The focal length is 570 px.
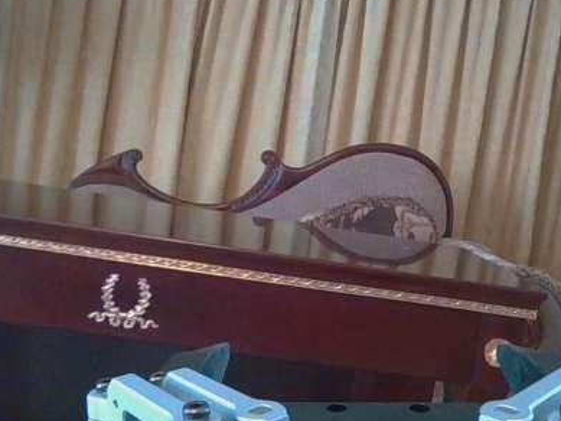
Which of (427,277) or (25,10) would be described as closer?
(427,277)

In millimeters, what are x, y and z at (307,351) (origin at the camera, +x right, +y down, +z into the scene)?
(40, 201, 802)

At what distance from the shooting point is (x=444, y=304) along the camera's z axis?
785 millimetres

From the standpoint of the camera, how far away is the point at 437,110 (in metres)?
2.900

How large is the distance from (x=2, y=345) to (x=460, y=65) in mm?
2490

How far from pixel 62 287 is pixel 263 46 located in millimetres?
2303

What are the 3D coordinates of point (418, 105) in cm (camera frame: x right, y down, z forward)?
(73.0, -54.9, 292.1)

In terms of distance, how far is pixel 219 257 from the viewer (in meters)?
0.793

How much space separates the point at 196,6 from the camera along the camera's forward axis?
112.13 inches

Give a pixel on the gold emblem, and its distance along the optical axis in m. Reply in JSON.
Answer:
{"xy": [121, 304], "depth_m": 0.813}

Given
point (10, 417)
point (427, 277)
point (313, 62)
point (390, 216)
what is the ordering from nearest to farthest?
point (427, 277)
point (10, 417)
point (390, 216)
point (313, 62)

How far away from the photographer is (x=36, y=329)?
122.0 centimetres

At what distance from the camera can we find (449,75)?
2884mm

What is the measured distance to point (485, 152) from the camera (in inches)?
114.38

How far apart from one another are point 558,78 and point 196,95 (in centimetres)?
189.8

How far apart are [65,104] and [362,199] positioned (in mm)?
1661

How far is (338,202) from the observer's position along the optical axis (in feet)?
7.558

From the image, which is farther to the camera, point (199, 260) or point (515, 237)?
point (515, 237)
